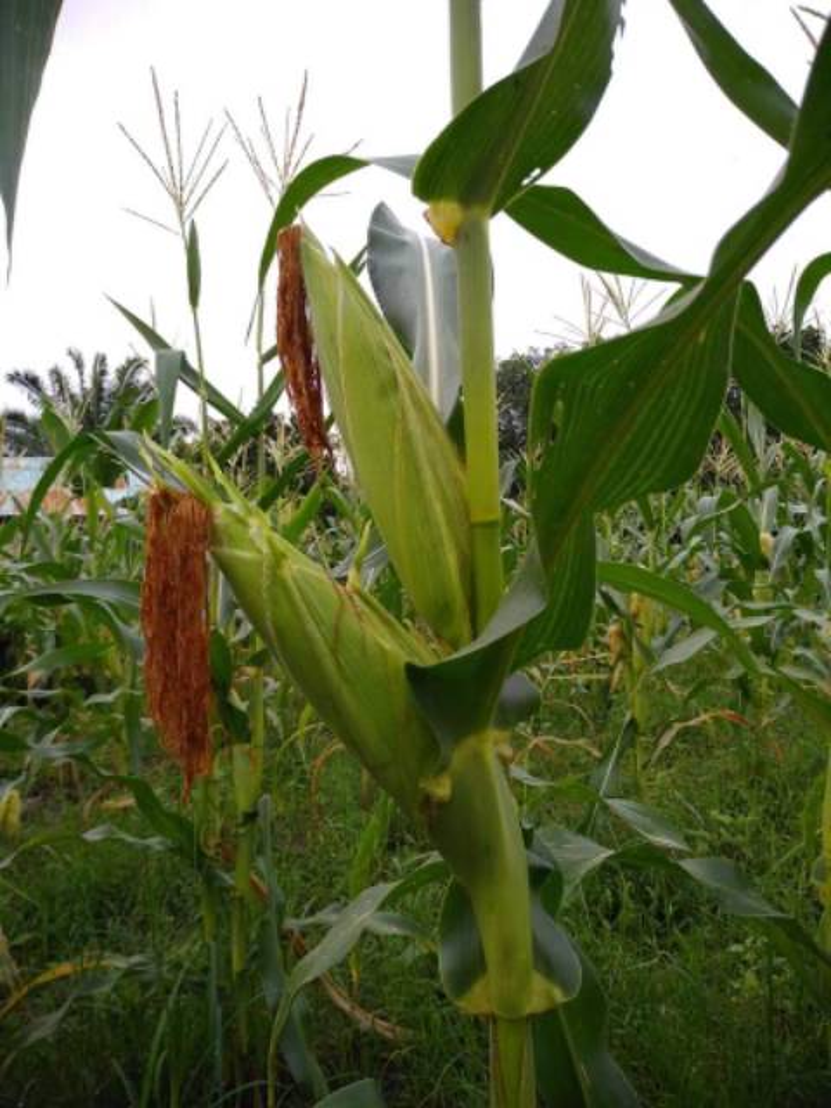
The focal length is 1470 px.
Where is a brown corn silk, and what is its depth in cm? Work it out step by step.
Location: (177, 627)
Opposite edges: (167, 489), (187, 793)
Apparent size = √((187 − 167)² + (793 − 489)²) = 305 px
Actual size ≈ 15.9 cm
Distance = focal length × actual size / apparent size = 1470 × 15.9 / 305 = 76.6 cm
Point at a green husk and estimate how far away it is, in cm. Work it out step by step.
Location: (393, 444)
Opposite edges: (307, 232), (466, 641)
Apparent size = √((466 − 307)² + (641 − 232)²) = 439 px
Actual size ≈ 22.9 cm
Distance = focal length × actual size / apparent size = 1470 × 22.9 / 439 = 76.7 cm
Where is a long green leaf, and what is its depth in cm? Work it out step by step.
Location: (584, 234)
Opposite edges: (513, 199), (689, 279)
Apparent size = √((689 − 513)² + (279 − 199)²) = 193 px
Actual size ≈ 11.1 cm
Distance = focal length × actual size / apparent size = 1470 × 11.1 / 193 = 84.5 cm
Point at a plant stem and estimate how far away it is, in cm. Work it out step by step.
Location: (480, 411)
Opposite edges: (473, 213), (483, 625)
Apparent size = √((483 − 473)² + (625 − 213)²) = 412 px
Actual size ≈ 21.5 cm
Distance = focal length × actual size / apparent size = 1470 × 21.5 / 412 = 76.7 cm
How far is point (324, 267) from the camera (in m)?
0.783
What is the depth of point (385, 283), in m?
0.961
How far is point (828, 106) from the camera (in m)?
0.613
